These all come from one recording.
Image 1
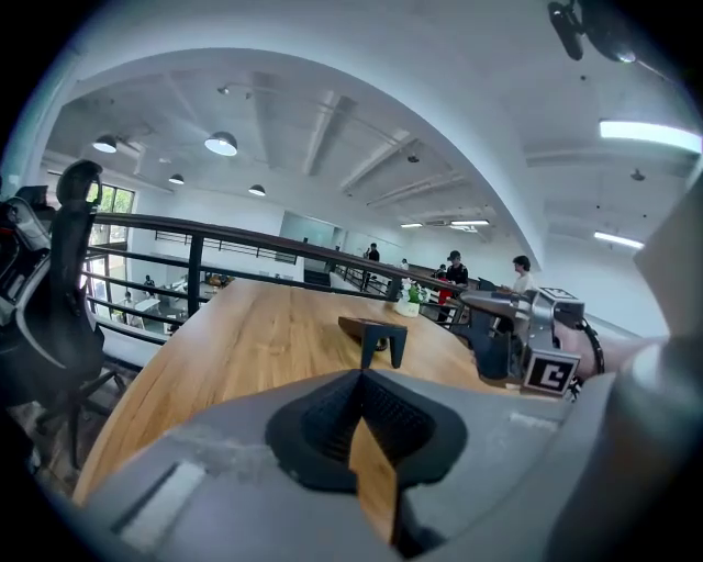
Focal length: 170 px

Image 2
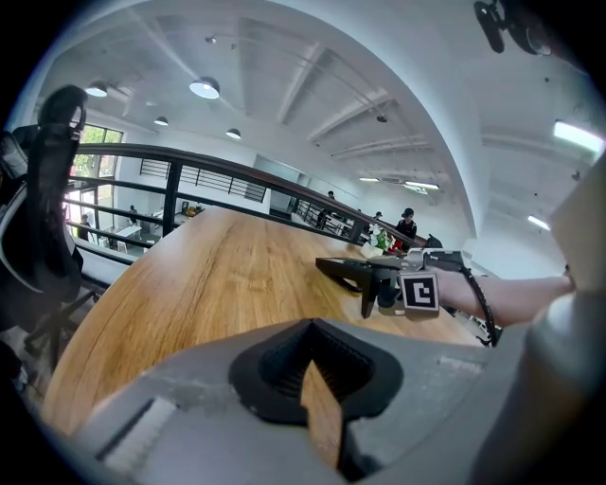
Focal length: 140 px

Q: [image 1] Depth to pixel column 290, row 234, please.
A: 500cm
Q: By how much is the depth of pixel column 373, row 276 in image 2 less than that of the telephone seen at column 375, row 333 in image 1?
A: 8cm
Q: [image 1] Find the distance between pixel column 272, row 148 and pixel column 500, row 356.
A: 498cm
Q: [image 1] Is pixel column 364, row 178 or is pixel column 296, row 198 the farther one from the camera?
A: pixel column 296, row 198
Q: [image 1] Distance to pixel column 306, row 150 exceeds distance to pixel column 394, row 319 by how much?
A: 244cm
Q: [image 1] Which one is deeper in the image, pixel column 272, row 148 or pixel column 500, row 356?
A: pixel column 272, row 148
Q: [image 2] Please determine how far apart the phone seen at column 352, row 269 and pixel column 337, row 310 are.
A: 10cm
